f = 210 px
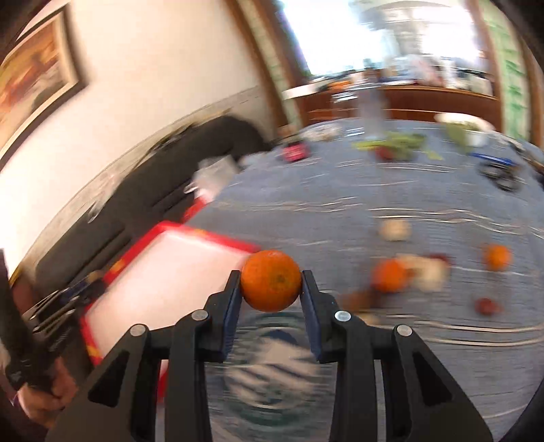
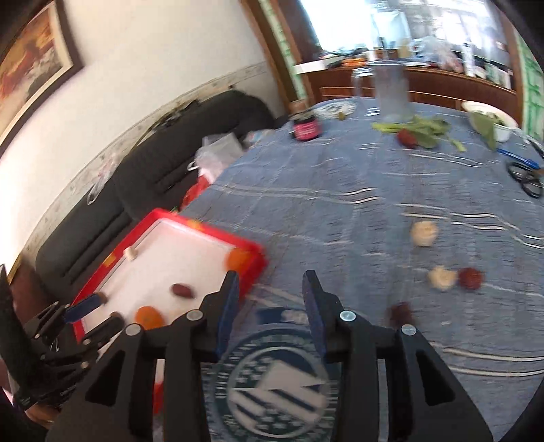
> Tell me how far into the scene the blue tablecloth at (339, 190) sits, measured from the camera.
Estimated at 27.0 cm.
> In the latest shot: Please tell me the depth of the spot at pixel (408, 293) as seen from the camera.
Depth: 14.8 cm.
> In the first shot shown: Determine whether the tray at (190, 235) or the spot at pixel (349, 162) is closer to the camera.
The tray at (190, 235).
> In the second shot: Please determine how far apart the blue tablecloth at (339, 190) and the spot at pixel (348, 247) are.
Roughly 9.7 cm.
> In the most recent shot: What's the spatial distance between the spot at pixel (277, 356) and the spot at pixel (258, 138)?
The distance is about 99.3 cm.
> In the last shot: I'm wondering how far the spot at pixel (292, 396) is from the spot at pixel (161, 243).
Close to 29.1 cm.
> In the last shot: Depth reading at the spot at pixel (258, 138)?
Close to 98.4 cm.
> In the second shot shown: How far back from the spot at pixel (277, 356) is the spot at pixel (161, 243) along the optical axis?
Just about 15.9 cm.
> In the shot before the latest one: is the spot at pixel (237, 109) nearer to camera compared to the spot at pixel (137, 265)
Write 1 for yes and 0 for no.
0
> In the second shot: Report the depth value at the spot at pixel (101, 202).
Roughly 81.5 cm from the viewpoint.
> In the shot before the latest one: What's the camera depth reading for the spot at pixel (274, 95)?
That's 134.3 cm.
